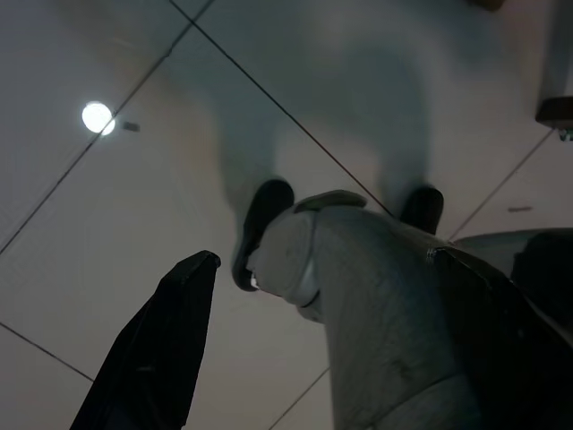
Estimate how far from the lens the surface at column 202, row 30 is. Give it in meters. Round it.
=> 0.53 m
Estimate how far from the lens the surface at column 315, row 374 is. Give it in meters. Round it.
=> 0.70 m
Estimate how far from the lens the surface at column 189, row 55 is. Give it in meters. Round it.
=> 0.54 m
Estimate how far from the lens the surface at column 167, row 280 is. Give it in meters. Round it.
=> 0.09 m
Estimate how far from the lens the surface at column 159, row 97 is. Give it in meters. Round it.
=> 0.55 m
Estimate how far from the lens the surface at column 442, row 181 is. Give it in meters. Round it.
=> 0.65 m
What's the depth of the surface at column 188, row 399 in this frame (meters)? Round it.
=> 0.08 m
